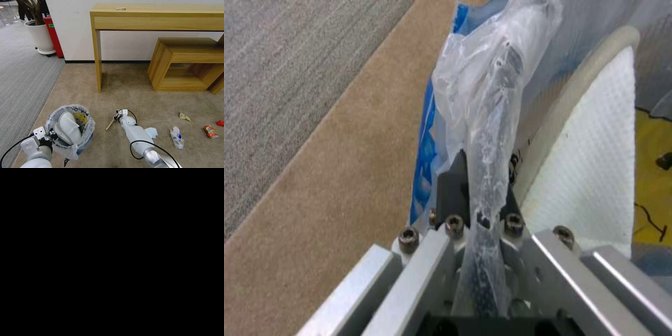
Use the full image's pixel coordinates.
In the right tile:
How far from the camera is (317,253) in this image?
0.374 metres

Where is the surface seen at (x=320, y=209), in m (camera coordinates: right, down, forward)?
(-0.231, 0.054, 0.401)

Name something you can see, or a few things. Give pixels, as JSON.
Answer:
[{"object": "bag", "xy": [485, 141]}]

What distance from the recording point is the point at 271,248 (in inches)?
14.58

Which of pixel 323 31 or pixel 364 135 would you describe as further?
pixel 323 31

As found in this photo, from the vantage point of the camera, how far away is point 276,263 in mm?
363

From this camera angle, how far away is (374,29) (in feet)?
1.916

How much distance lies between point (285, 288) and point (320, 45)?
42.2 cm

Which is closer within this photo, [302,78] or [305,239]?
[305,239]

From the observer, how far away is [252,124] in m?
0.457

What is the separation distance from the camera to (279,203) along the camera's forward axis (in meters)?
0.398

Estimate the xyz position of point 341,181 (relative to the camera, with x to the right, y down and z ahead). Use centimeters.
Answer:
(-20.3, 1.6, 42.4)

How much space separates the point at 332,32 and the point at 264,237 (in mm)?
397

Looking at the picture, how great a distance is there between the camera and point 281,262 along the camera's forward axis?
0.365 meters

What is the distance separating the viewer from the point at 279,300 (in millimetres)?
345

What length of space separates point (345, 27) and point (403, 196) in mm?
394

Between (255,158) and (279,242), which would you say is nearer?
(279,242)

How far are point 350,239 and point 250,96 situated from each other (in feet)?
1.128
